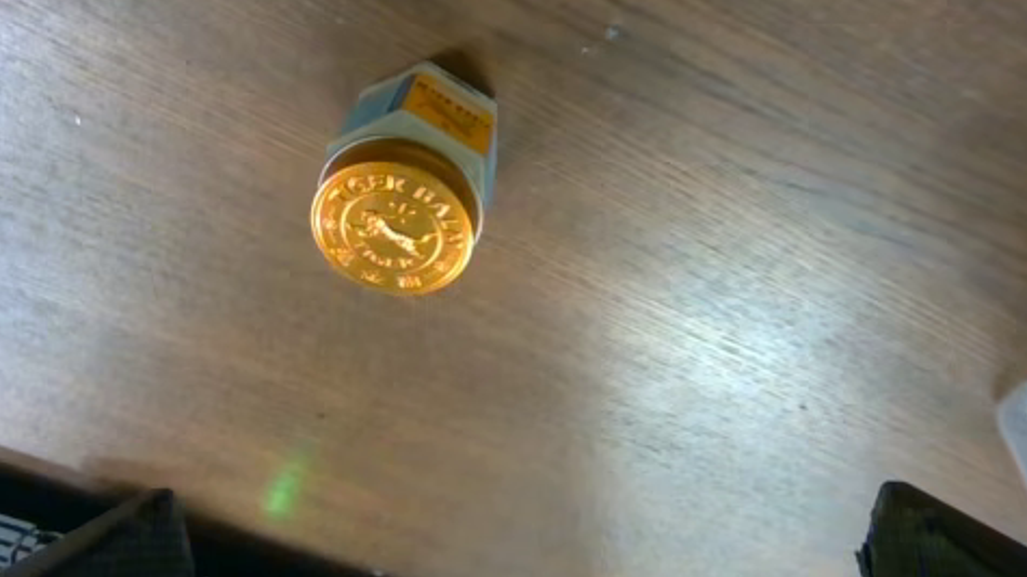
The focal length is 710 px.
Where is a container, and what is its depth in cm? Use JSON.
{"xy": [398, 208], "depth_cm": 16.0}
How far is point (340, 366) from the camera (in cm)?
27.4
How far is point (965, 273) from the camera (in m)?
0.220
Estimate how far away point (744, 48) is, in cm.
18.2
